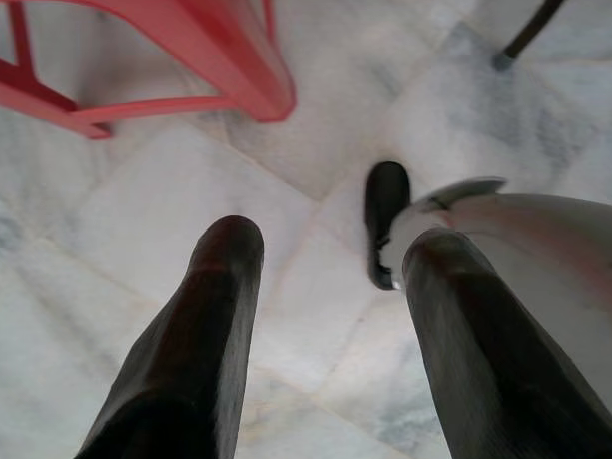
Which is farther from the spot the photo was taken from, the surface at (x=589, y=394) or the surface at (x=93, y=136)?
the surface at (x=93, y=136)
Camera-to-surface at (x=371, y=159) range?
0.636 m
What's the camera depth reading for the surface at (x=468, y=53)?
0.608 m
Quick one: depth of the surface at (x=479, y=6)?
0.597 m
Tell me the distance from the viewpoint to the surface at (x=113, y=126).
0.644 m
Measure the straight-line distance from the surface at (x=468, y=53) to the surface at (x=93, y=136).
0.581 m
